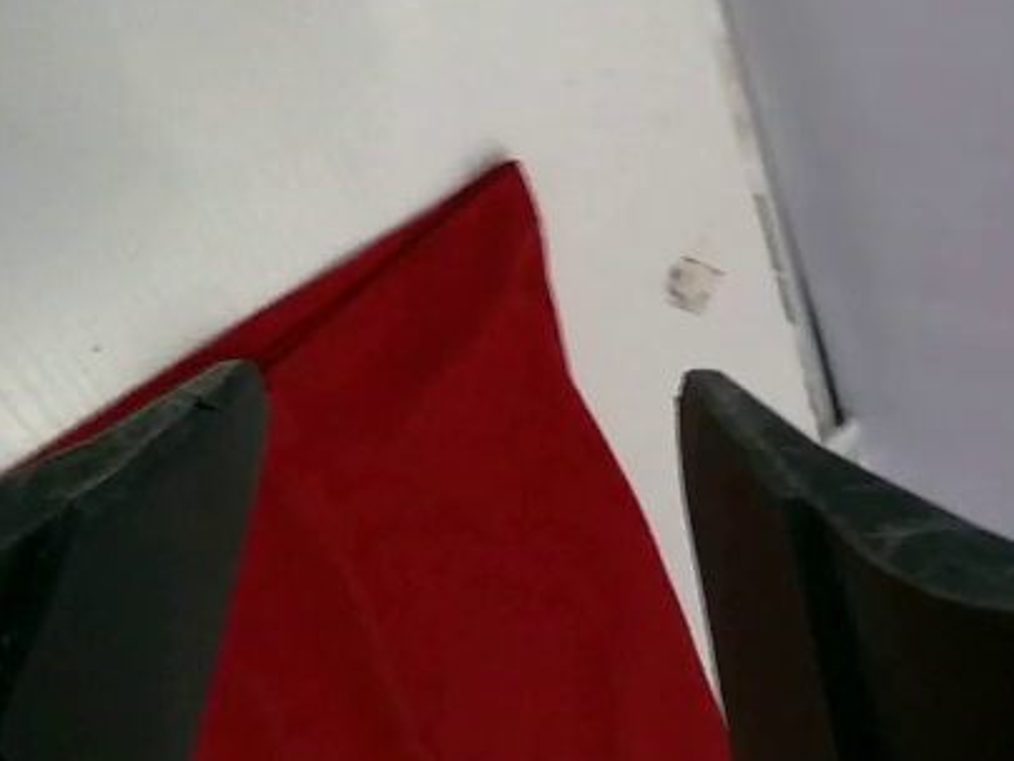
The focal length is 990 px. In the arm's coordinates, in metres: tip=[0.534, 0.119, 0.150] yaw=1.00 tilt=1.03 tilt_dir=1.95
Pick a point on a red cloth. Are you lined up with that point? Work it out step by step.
Red cloth: at (460, 684)
Going straight down, the gripper lands at: (118, 300)
Offset right in the picture ≈ 0.107 m
Offset up in the picture ≈ -0.138 m
Picture right, in the arm's axes = (cos(yaw), sin(yaw)) = (cos(1.00), sin(1.00)) = (0.540, 0.841)
Picture up, in the arm's axes = (-sin(yaw), cos(yaw)) = (-0.841, 0.540)
Move = offset right × picture right + offset up × picture up = 0.107 × (0.540, 0.841) + (-0.138) × (-0.841, 0.540) = (0.174, 0.015) m
New position = tip + move = (0.534, 0.119) + (0.174, 0.015) = (0.708, 0.134) m
Distance to move = √(0.174² + 0.015²) = 0.175 m
Lined up (within 0.02 m)? 0.175 ≥ 0.02, so no
